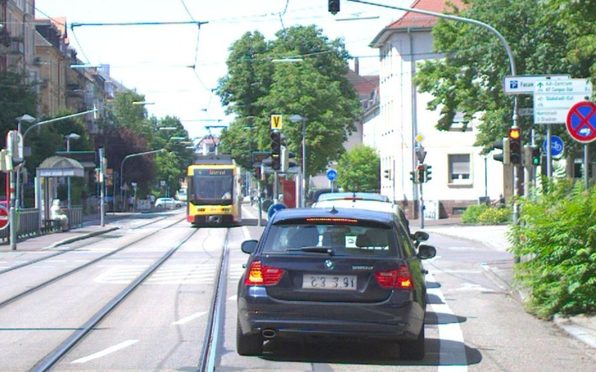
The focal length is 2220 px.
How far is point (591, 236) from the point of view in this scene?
29.6 metres

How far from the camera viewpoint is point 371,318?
1993cm

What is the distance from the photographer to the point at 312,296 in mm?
20076

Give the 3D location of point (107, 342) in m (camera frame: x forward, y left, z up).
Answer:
(23.00, 1.97, -1.61)

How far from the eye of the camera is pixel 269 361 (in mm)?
20117

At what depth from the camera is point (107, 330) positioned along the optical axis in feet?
82.5

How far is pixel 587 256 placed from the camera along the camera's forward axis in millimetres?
30039

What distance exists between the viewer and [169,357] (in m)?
20.8

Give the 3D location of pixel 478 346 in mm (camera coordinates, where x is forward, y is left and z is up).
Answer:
(23172, -1879, -1665)

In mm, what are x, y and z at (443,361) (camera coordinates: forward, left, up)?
(20677, -1350, -1626)

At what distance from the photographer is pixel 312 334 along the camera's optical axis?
791 inches

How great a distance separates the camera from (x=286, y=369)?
1944 cm
